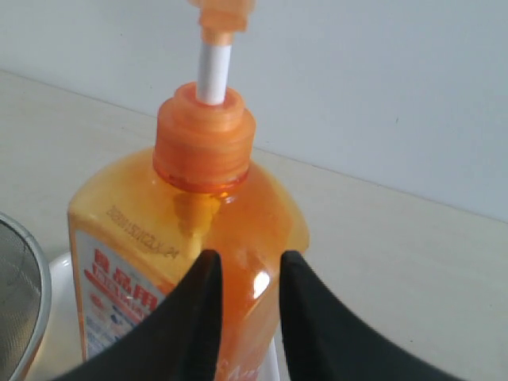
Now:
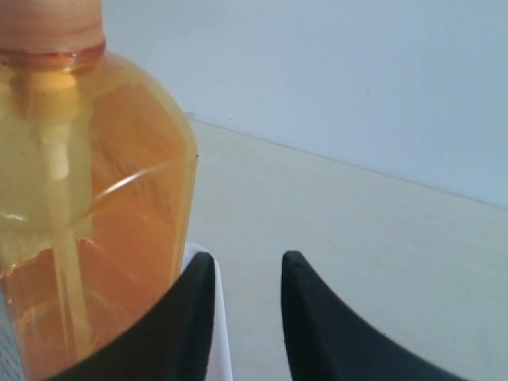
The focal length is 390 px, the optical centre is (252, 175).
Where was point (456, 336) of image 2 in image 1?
[475, 349]
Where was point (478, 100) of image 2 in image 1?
[500, 132]
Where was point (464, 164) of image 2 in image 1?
[488, 190]
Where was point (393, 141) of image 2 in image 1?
[420, 168]
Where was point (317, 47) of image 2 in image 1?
[349, 84]
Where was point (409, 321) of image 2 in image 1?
[433, 334]
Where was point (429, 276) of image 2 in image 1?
[452, 294]
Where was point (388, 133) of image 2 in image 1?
[415, 160]
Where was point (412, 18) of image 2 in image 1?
[437, 60]
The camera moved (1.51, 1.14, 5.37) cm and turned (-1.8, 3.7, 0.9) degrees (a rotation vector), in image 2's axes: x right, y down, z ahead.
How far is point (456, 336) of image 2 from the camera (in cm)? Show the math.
Same point in image 1: (475, 349)
Lens distortion: small
With the camera's turn undone = (475, 349) rotated by (1.8, -3.7, -0.9) degrees = (443, 326)
Parallax in x = 443 − 456 = -13 px
Pixels from centre = 443 − 252 = 191 px
Depth = (focal length × move right − pixels from centre × move ahead) / parallax = (390 × 1.51 − 191 × 5.37) / (-13) = (588.9 − 1025.67) / (-13) = -436.77 / (-13) = 33.6 cm
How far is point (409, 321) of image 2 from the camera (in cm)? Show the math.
Same point in image 1: (433, 334)
Lens distortion: small
With the camera's turn undone = (433, 334) rotated by (1.8, -3.7, -0.9) degrees = (404, 313)
Parallax in y = 313 − 321 = -8 px, too small to triangulate
Depth ≈ 33.4 cm
